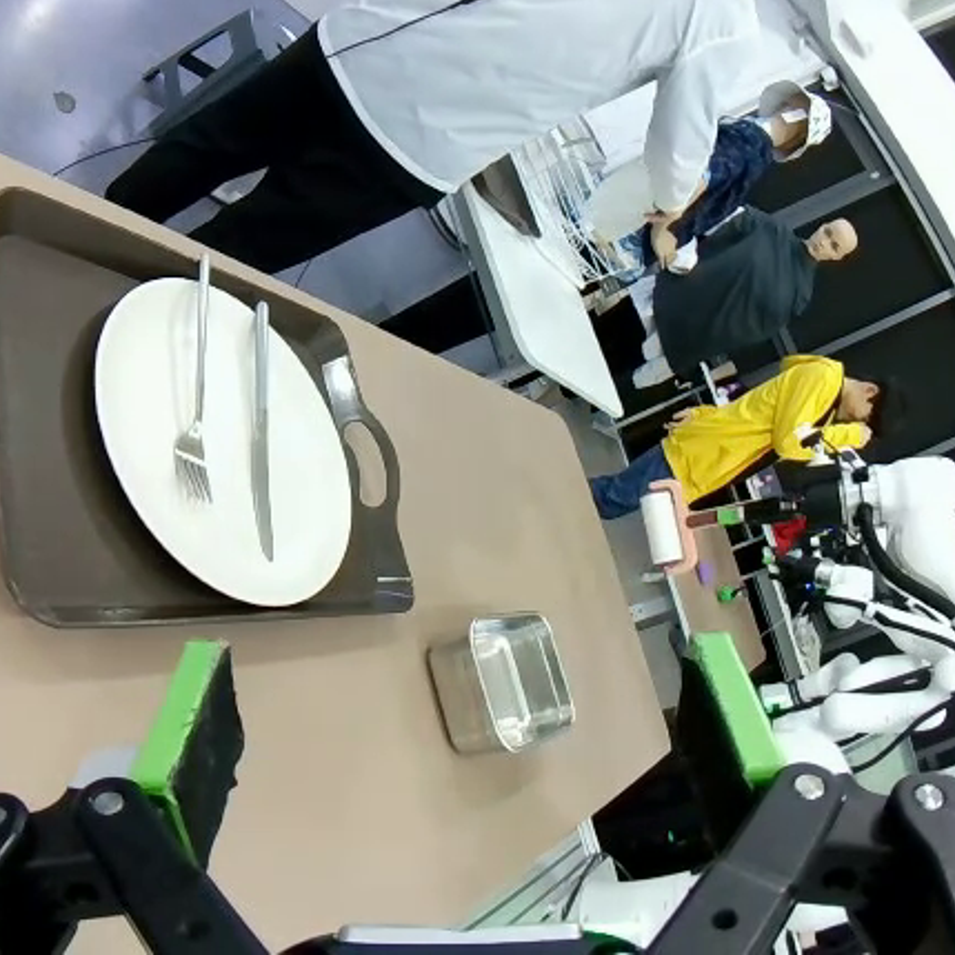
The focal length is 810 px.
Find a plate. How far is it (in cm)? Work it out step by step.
Position in the image: (147, 338)
Opposite edges: (125, 296), (321, 590)
Apparent size = sqrt((321 - 125)**2 + (590 - 296)**2) = 353 px
Actual size ~ 25.3 cm
Distance from the camera = focal length * actual size / apparent size = 810 * 25.3 / 353 = 58.1 cm
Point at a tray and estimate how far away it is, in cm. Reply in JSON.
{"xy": [83, 565], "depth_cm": 43.4}
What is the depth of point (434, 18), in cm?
103.6
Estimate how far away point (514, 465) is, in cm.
107.6
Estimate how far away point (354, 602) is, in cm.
63.1
